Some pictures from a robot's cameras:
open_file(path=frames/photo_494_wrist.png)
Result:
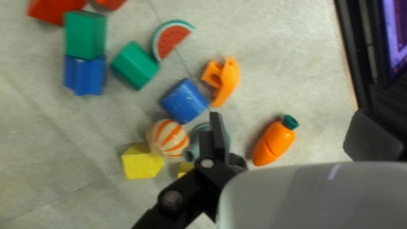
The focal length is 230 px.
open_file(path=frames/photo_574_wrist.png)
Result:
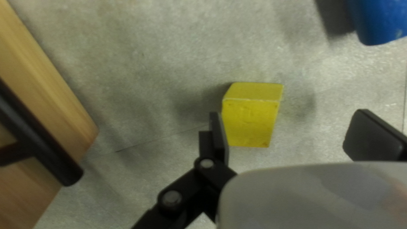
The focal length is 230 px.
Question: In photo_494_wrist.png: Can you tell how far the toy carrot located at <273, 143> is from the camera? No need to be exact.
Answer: 285 millimeters

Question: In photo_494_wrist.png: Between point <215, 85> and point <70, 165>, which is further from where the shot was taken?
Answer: point <70, 165>

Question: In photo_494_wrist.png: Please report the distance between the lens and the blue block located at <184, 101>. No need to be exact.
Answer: 259 millimeters

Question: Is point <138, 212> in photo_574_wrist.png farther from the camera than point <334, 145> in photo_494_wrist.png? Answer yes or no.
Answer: no

